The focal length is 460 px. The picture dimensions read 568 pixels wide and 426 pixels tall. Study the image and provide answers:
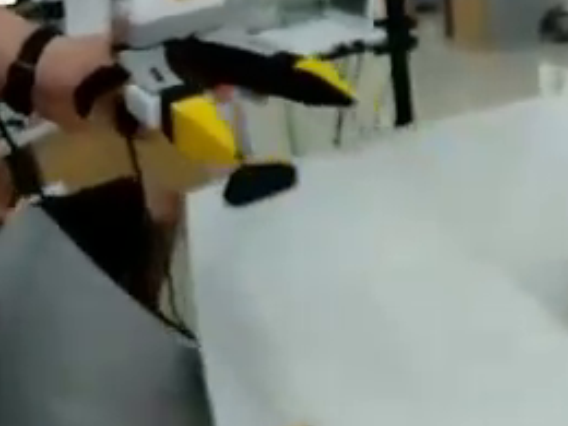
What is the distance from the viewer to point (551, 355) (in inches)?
10.18

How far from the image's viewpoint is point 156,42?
29.9 cm

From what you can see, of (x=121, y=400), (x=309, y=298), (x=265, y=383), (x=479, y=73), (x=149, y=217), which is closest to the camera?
(x=121, y=400)

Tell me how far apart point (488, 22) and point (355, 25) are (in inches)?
187.53

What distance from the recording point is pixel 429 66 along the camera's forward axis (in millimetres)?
4455

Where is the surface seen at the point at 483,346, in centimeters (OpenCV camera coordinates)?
(13.3, 9.3, 28.7)

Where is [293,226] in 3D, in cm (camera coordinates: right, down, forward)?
(1.1, 1.4, 50.3)

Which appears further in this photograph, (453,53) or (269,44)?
(453,53)

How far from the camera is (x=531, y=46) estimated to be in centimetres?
455.4

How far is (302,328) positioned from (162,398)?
4.89 inches

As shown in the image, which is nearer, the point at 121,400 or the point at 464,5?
the point at 121,400

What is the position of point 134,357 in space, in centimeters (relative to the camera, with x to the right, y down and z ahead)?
(-11.8, 10.0, 32.2)

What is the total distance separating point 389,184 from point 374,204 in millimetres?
48

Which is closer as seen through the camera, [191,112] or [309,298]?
[191,112]

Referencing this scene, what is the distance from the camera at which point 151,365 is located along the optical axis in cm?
33.4

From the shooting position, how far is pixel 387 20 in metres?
0.753

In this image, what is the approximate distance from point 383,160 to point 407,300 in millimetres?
288

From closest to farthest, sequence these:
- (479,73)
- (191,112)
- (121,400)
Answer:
(191,112) → (121,400) → (479,73)

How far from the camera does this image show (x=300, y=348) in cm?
33.9

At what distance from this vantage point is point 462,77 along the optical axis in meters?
3.903

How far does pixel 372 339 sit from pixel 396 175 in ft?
0.910

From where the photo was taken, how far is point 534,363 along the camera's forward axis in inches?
10.19

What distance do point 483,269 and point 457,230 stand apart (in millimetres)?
68
